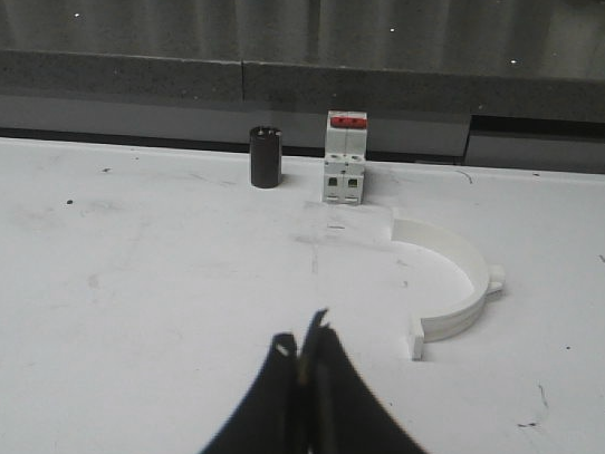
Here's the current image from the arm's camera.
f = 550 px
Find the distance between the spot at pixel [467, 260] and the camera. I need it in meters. 0.411
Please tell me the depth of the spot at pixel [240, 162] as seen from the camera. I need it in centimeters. 56.1
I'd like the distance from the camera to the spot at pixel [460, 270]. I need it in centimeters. 41.6
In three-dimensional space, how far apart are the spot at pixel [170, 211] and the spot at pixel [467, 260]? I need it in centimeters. 24.8
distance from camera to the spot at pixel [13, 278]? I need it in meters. 0.391
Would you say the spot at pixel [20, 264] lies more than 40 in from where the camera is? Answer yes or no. no
